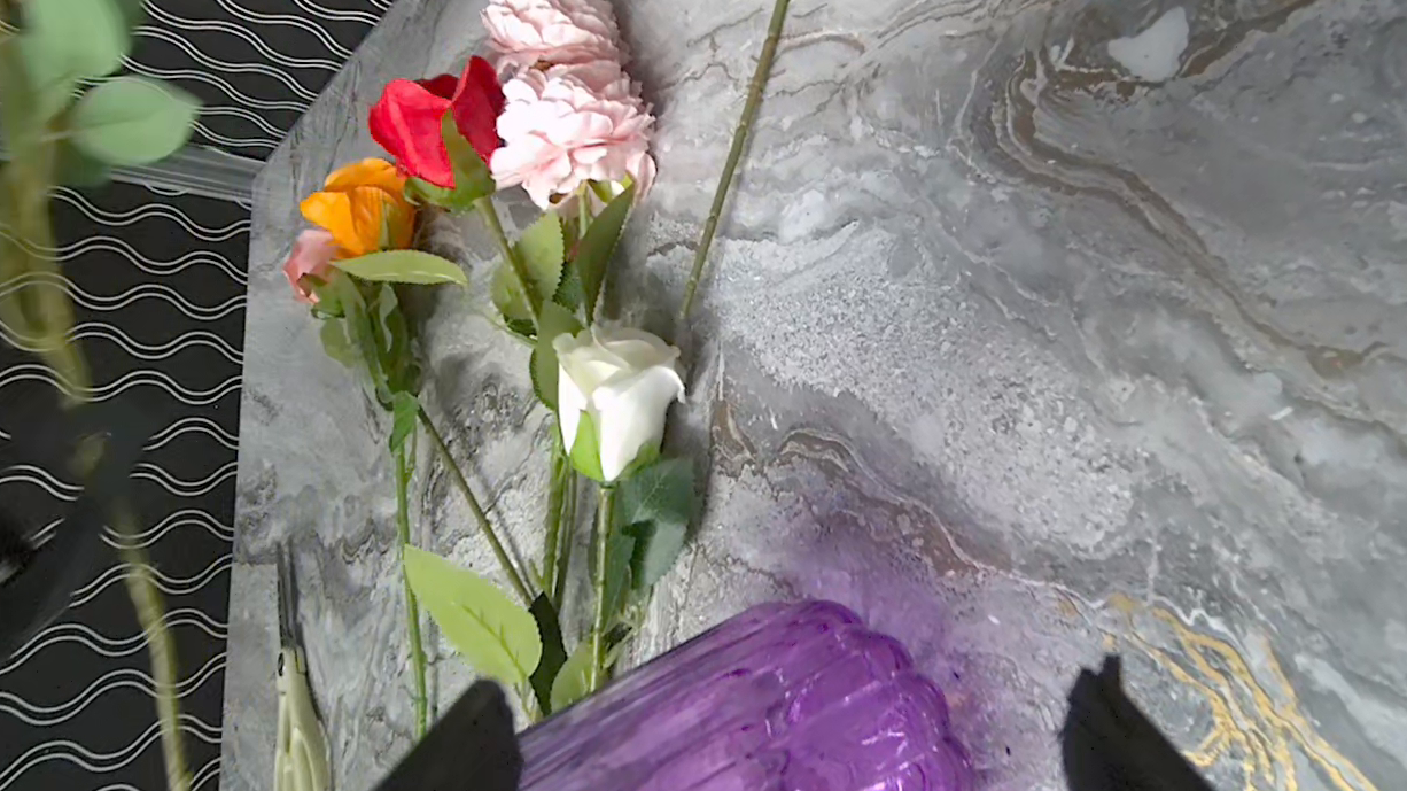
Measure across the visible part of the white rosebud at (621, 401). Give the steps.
Real span ≈ 4.8 cm
Edge pixels: (559, 407), (684, 395)
Apparent span = √((684 − 559)² + (407 − 395)²) = 126 px
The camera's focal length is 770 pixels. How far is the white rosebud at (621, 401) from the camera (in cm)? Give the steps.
Depth = focal length × real span ÷ apparent span = 770 × 4.8 ÷ 126 = 29.3 cm
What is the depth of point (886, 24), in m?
0.280
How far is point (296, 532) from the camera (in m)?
0.589
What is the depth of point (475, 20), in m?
0.498
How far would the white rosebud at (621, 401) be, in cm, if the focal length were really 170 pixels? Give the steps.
Depth = focal length × real span ÷ apparent span = 170 × 4.8 ÷ 126 = 6.5 cm
